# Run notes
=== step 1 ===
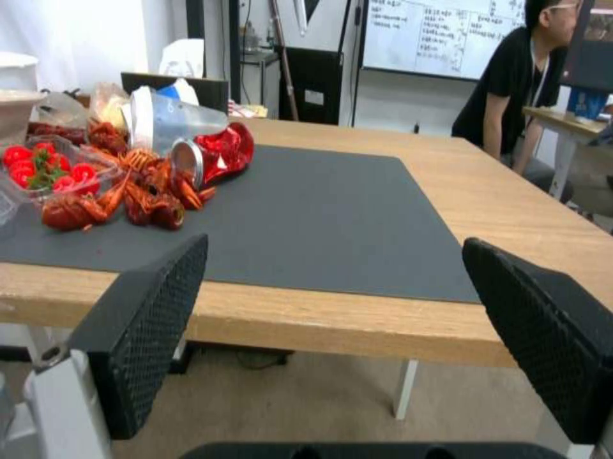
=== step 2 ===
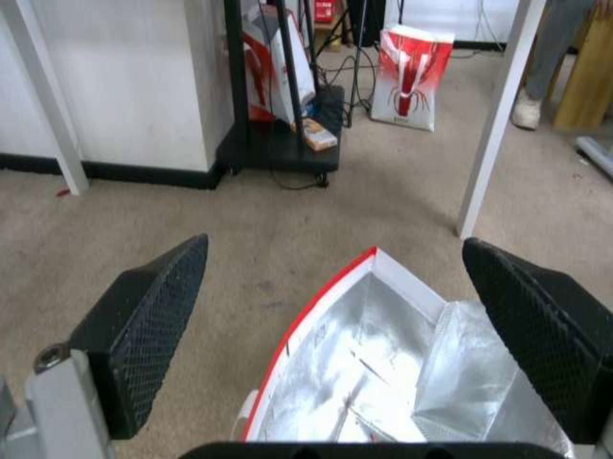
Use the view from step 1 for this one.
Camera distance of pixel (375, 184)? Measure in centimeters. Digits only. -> 51.3
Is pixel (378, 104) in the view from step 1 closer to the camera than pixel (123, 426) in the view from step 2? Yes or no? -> no
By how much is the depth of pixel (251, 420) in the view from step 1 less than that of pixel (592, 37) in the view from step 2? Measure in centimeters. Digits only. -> 30.0
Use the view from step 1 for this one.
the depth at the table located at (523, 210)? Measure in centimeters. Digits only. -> 50.1
